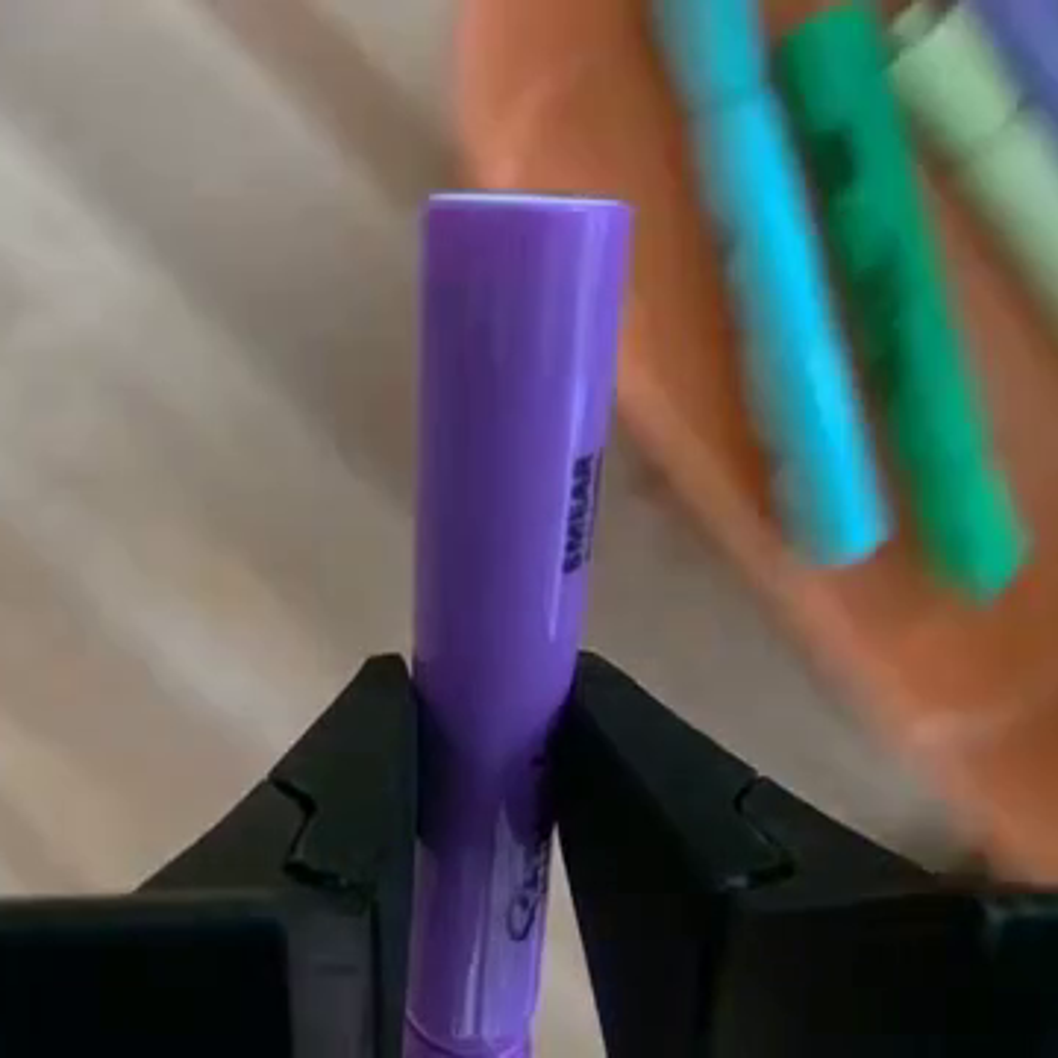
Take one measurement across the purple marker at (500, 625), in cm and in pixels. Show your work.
Physical size ≈ 1.5 cm
Opposite edges: (416, 623), (581, 628)
Size in the image = √((581 - 416)² + (628 - 623)²) = 165 px
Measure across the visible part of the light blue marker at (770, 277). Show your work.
Physical size ≈ 1.7 cm
Opposite edges: (734, 287), (822, 265)
Size in the image = √((822 - 734)² + (287 - 265)²) = 91 px
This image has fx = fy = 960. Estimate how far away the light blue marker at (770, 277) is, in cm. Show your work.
Distance = focal length · physical size / size in the image = 960 · 1.7 / 91 = 17.9 cm
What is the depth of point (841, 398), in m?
0.186
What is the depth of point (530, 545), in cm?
8.2
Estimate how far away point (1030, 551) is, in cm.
20.6
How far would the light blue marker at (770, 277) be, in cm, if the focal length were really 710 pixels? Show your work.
Distance = focal length · physical size / size in the image = 710 · 1.7 / 91 = 13.3 cm
